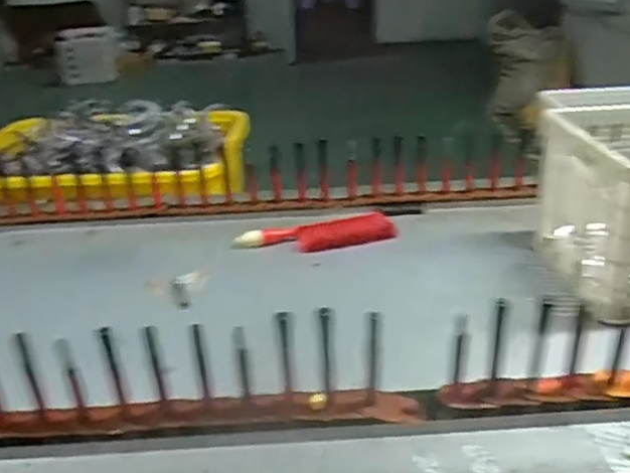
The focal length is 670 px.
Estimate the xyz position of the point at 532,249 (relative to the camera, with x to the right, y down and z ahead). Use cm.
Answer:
(40.2, 2.3, 122.7)

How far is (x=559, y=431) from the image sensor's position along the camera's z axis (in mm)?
808

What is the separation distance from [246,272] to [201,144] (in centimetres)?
90.1

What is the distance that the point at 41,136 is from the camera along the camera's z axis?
1.84m

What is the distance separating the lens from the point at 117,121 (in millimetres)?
1853

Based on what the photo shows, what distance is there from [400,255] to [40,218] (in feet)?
2.51

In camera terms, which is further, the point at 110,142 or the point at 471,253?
the point at 110,142

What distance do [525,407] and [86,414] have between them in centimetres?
55.5

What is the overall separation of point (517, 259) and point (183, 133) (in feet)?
3.66

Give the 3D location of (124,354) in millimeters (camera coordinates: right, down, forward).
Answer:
(-235, 146, 820)

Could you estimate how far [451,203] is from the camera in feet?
4.58

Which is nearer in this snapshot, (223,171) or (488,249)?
(488,249)

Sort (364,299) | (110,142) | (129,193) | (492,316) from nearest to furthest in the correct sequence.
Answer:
(492,316), (364,299), (129,193), (110,142)

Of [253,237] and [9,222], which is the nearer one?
[253,237]

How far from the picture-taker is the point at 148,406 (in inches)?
33.30

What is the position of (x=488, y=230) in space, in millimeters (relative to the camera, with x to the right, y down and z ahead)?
(340, -11, 1301)

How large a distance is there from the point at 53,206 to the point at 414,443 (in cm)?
97.5

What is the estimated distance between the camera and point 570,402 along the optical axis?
2.769ft

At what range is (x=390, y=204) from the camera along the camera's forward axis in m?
1.38

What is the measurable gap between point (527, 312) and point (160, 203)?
2.698ft

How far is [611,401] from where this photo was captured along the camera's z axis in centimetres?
84.9

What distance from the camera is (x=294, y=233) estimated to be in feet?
4.16

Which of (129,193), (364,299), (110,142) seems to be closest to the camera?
(364,299)
